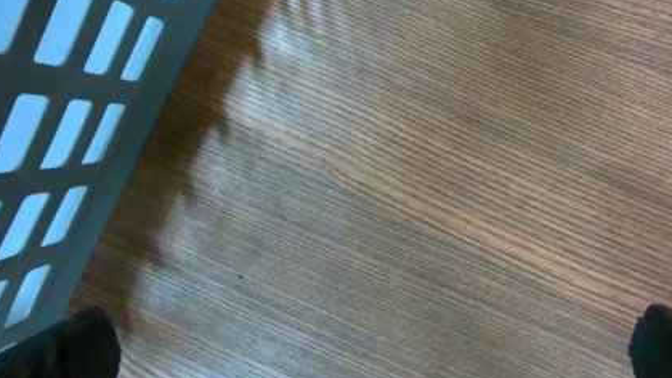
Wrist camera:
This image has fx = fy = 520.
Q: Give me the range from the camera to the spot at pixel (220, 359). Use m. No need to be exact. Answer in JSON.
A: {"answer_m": 0.26}
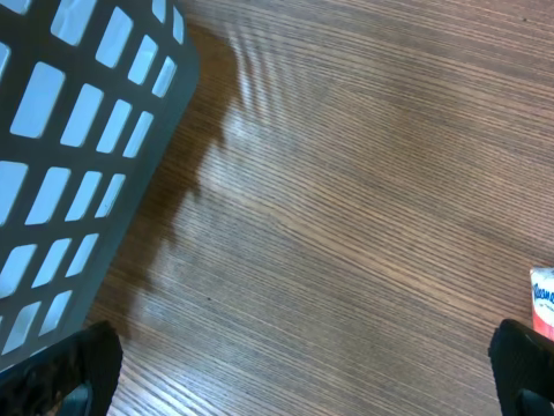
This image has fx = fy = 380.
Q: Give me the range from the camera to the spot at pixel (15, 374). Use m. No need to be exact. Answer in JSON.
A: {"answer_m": 0.07}
